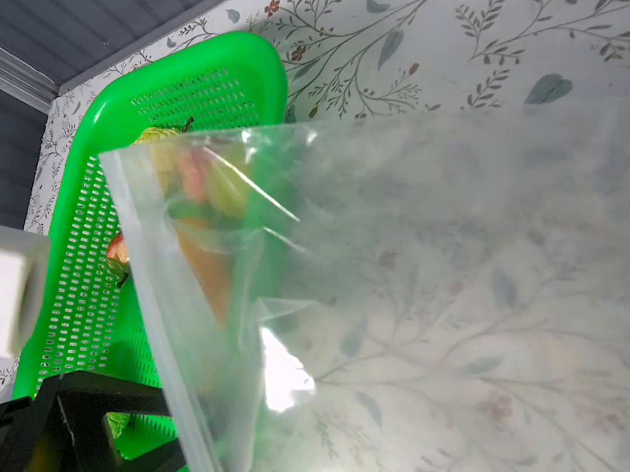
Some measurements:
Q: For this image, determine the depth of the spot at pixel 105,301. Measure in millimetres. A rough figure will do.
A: 383 mm.
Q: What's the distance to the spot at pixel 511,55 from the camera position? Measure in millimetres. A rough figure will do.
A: 301 mm.
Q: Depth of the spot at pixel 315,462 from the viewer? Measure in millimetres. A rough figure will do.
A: 276 mm.
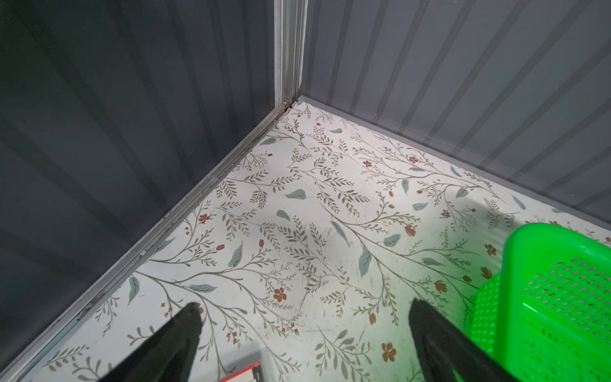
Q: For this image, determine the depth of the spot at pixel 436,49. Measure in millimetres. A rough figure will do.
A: 343 mm.
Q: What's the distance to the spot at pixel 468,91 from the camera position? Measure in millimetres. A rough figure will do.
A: 359 mm.
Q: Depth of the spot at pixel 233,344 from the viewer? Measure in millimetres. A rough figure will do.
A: 214 mm.
